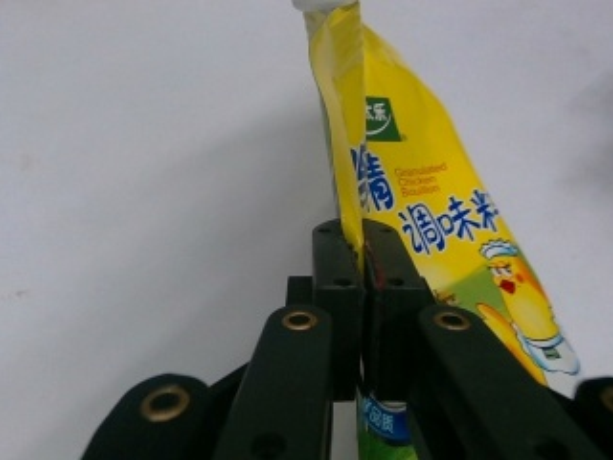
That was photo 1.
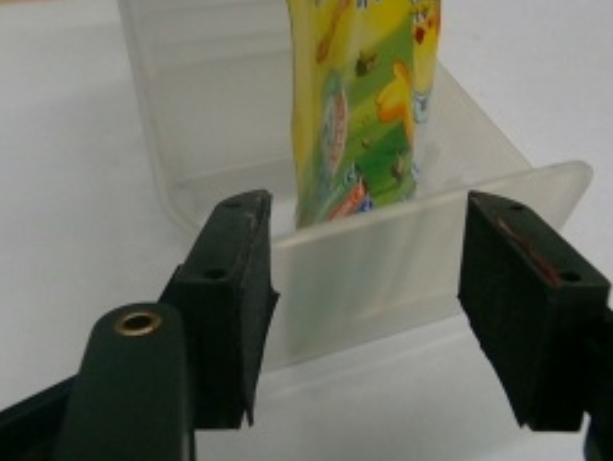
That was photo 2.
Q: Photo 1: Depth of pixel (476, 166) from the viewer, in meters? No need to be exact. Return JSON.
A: {"result_m": 0.23}
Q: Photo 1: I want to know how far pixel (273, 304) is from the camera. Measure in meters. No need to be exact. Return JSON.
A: {"result_m": 0.18}
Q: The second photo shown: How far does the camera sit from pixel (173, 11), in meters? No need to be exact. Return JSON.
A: {"result_m": 0.26}
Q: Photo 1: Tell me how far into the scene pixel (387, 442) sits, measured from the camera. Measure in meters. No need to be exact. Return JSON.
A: {"result_m": 0.09}
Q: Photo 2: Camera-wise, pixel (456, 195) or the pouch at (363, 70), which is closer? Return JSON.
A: {"result": "pixel (456, 195)"}
